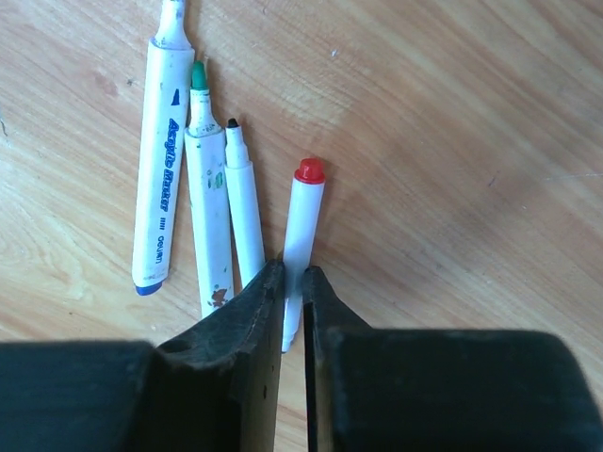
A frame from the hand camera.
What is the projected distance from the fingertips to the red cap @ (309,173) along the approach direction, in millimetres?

9 millimetres.

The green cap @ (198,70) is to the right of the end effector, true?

Nope.

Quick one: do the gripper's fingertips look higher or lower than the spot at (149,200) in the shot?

Lower.

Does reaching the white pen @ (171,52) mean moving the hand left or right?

Left.

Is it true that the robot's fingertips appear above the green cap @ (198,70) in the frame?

Nope.

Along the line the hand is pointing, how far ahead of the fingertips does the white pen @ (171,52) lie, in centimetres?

2 centimetres.

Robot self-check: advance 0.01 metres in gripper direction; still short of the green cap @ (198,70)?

Yep.

